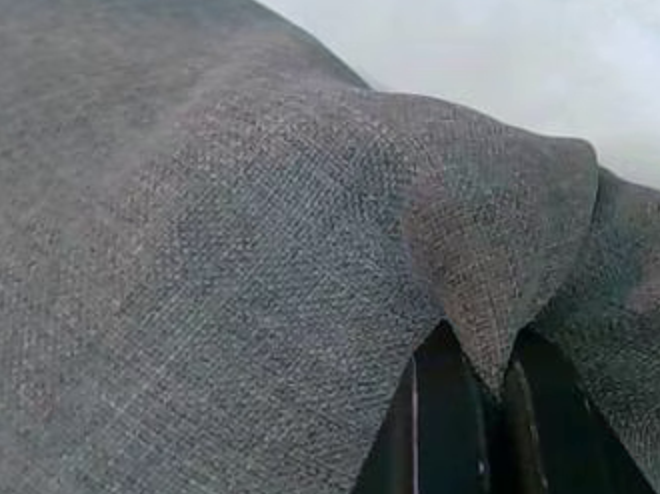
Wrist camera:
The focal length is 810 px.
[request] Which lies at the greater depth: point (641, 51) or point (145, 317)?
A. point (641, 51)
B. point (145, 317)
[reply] A. point (641, 51)
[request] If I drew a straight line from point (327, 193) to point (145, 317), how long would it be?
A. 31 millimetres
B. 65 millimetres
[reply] A. 31 millimetres
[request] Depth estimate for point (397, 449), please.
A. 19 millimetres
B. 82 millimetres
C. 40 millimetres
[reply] B. 82 millimetres
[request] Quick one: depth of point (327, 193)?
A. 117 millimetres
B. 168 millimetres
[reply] A. 117 millimetres
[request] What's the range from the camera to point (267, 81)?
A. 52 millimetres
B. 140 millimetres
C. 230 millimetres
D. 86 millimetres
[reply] B. 140 millimetres
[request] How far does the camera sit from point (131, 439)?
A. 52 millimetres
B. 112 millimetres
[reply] B. 112 millimetres
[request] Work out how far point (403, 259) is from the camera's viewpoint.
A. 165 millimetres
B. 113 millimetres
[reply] B. 113 millimetres
